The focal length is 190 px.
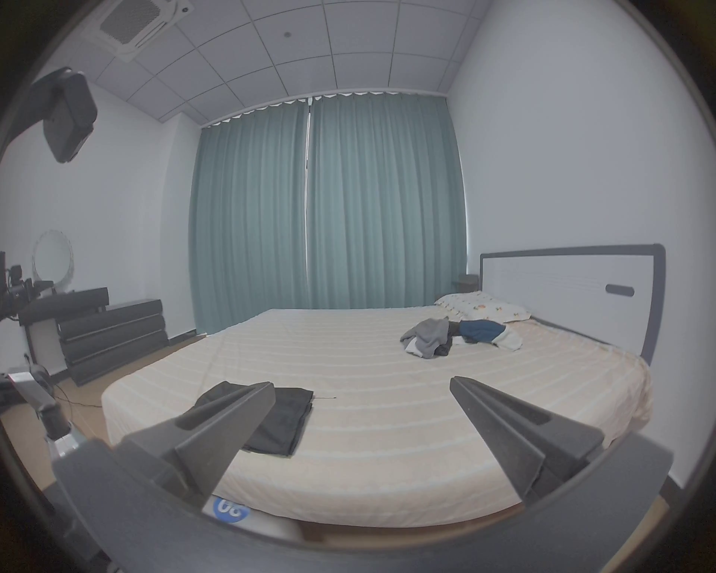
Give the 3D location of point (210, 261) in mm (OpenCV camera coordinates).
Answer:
(-1805, -317, 2000)

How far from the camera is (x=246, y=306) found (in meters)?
2.027

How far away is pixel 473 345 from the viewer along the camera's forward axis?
0.780 m

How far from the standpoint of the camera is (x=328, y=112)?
1.766m

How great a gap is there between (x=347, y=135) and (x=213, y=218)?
6.113ft

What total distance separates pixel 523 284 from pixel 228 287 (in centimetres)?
281.6

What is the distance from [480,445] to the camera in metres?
0.285

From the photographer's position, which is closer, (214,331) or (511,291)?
(511,291)

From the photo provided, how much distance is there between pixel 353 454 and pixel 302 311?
1.429 metres

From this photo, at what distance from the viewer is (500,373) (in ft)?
1.736

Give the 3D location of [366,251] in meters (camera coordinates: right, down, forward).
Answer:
(0.090, -0.353, 1.921)

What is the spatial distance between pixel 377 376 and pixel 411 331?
339 mm

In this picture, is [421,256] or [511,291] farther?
[421,256]

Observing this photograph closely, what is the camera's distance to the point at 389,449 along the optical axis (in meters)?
0.318

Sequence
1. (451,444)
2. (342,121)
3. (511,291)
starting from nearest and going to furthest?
(451,444)
(511,291)
(342,121)

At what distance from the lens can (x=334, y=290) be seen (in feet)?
6.444

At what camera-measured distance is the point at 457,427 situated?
35.1cm

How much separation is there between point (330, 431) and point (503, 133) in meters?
2.051

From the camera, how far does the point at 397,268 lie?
192.7 centimetres

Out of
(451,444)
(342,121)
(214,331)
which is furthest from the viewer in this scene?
(214,331)

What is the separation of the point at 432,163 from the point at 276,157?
1.743 m

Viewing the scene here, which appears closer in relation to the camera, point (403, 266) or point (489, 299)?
point (489, 299)

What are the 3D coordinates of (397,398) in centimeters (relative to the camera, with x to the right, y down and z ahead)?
(11.2, 31.2, 48.9)
